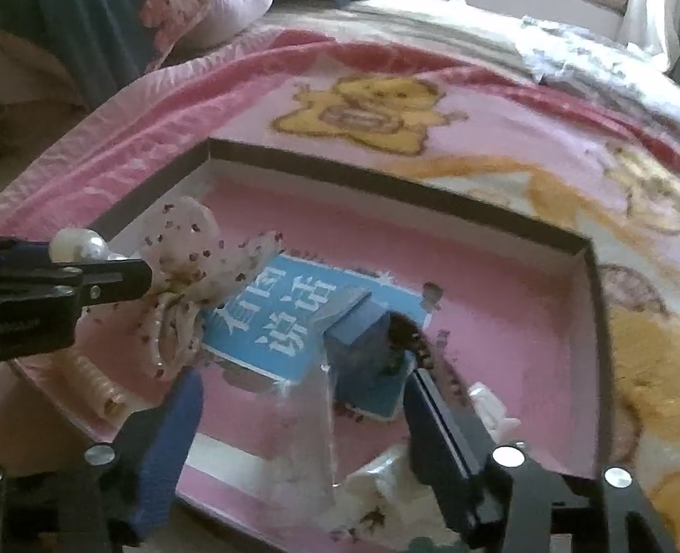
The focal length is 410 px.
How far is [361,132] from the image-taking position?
0.39 m

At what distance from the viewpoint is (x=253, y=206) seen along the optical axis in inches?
11.55

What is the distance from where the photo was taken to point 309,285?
23.8cm

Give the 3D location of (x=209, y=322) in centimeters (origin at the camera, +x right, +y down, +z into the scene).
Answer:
(-7.2, 2.6, 21.5)

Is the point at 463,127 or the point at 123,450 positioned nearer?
the point at 123,450

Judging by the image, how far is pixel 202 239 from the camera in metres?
0.22

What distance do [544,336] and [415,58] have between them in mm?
478

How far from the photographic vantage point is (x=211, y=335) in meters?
0.21

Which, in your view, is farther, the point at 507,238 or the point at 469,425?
the point at 507,238

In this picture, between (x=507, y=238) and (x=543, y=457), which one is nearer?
(x=543, y=457)

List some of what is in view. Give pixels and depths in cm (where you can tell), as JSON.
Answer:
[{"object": "dotted mesh bow", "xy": [189, 252]}, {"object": "blue card", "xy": [288, 324], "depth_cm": 21.8}, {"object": "shallow dark-rimmed tray", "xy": [370, 179], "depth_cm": 27.7}, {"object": "small clear plastic bag", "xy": [307, 429]}, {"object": "pearly translucent hair clip", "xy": [77, 245], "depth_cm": 15.1}]

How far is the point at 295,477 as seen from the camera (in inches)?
6.21

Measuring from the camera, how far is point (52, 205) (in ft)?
0.97

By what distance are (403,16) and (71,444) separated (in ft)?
3.75

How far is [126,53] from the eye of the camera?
14.75 inches

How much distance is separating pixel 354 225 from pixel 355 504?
0.18m

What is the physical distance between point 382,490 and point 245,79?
513 mm

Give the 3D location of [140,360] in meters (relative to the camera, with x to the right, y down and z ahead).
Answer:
(-0.099, 0.043, 0.182)
